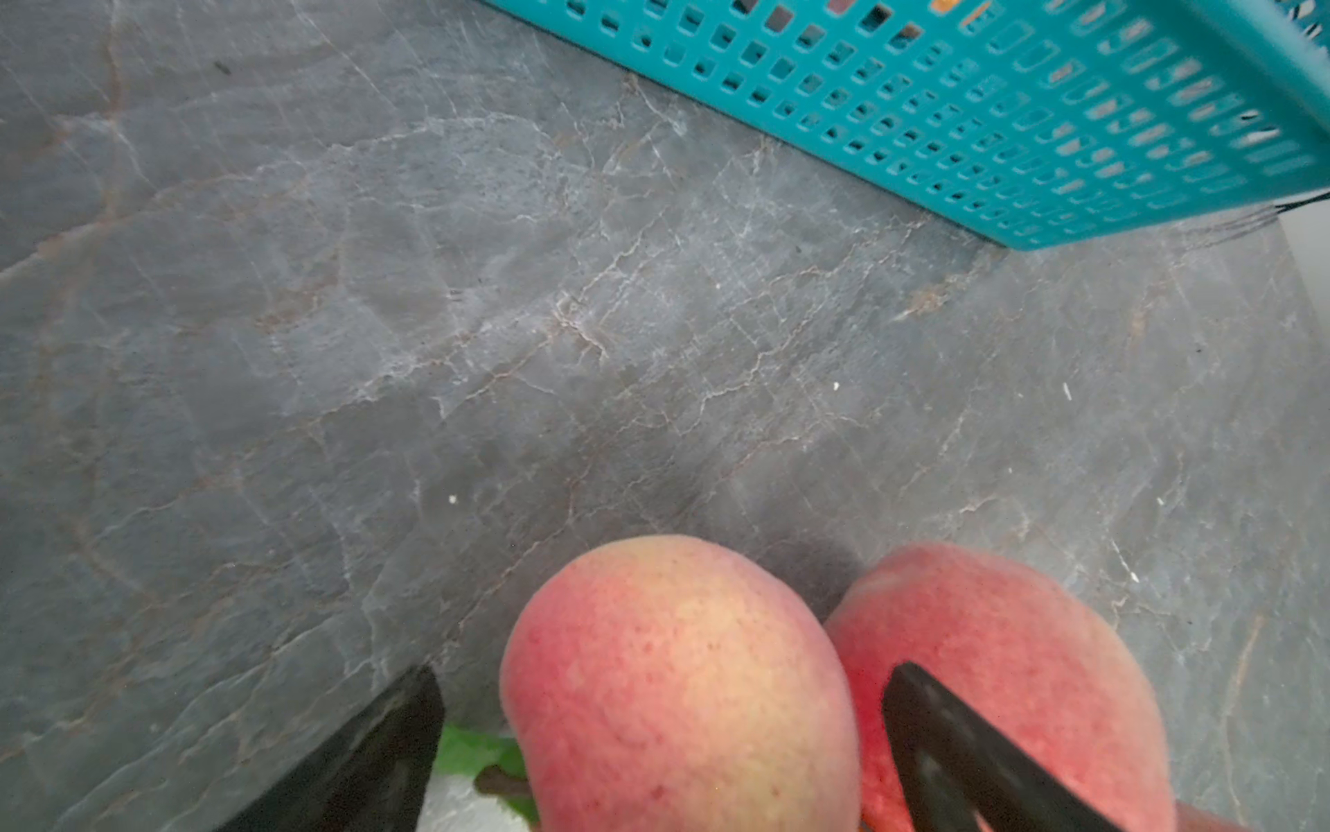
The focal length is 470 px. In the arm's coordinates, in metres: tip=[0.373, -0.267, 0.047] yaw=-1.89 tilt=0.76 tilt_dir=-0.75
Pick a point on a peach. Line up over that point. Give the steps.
Peach: pixel (676, 691)
Where the gripper would land: (661, 684)
Error right in the image ≈ -0.006 m (measured in the arm's xy plane; from this camera angle, the point appears right of the landing spot)
Error up in the image ≈ 0.006 m
Image right, in the arm's axes = (cos(yaw), sin(yaw)) = (cos(-1.89), sin(-1.89)) = (-0.314, -0.949)
Image up, in the arm's axes = (-sin(yaw), cos(yaw)) = (0.949, -0.314)
Move = error right * image right + error up * image up = -0.006 * (-0.314, -0.949) + 0.006 * (0.949, -0.314) = (0.008, 0.004) m
Target = tip + move = (0.373, -0.267) + (0.008, 0.004) = (0.381, -0.263) m
Length of the move = sqrt(0.008^2 + 0.004^2) = 0.009 m
Lined up before moving (within 0.02 m)? 0.009 < 0.02, so yes
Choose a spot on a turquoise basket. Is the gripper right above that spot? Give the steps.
Turquoise basket: pixel (1055, 119)
Where the gripper would land: (661, 684)
Error right in the image ≈ 0.121 m
Error up in the image ≈ 0.144 m
Image right, in the arm's axes = (cos(yaw), sin(yaw)) = (cos(-1.89), sin(-1.89)) = (-0.314, -0.949)
Image up, in the arm's axes = (-sin(yaw), cos(yaw)) = (0.949, -0.314)
Move = error right * image right + error up * image up = 0.121 * (-0.314, -0.949) + 0.144 * (0.949, -0.314) = (0.099, -0.160) m
Target = tip + move = (0.373, -0.267) + (0.099, -0.160) = (0.472, -0.427) m
Length of the move = sqrt(0.099^2 + (-0.160)^2) = 0.188 m
Lined up (within 0.02 m)? 0.188 >= 0.02, so no
